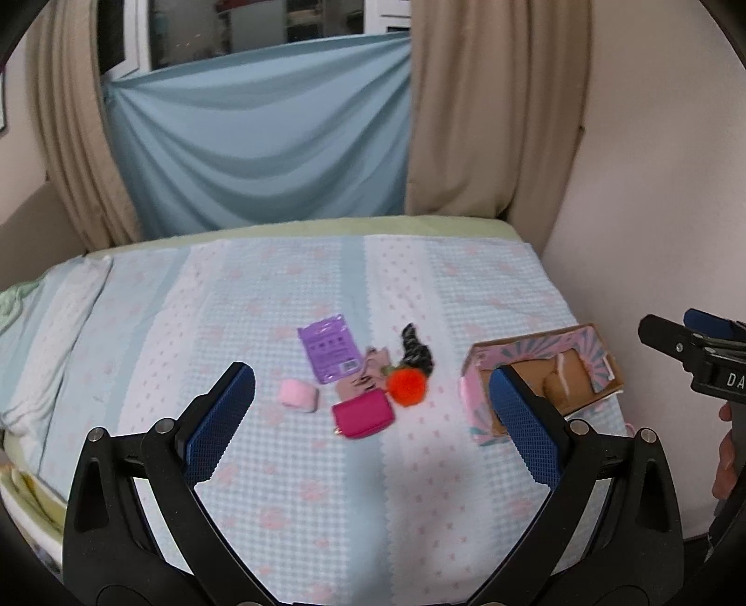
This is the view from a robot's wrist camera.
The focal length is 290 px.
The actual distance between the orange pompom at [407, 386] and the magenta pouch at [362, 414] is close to 95 mm.
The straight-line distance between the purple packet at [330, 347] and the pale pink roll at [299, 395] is 129 mm.
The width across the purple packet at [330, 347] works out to 106 mm.
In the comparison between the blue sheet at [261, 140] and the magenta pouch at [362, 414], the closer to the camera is the magenta pouch.
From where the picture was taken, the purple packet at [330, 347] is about 596 mm away.
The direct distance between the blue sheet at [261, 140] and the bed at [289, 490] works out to 961 mm.
